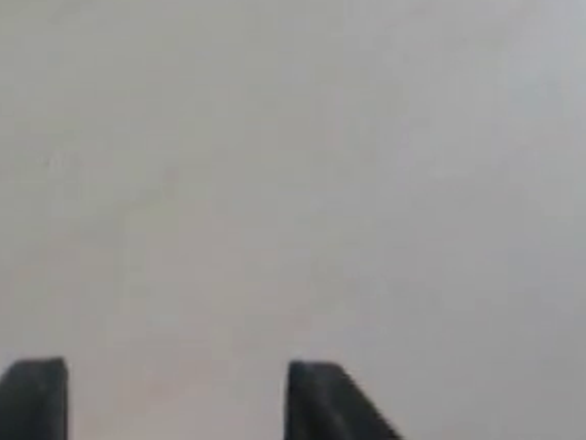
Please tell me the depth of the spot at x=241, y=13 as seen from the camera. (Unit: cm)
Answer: 19.6
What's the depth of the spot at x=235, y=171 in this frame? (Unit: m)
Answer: 0.192
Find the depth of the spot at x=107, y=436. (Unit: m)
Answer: 0.179
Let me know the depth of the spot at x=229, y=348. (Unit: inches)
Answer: 7.4
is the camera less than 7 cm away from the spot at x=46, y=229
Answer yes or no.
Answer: No.
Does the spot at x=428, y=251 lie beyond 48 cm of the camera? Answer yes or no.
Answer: No.
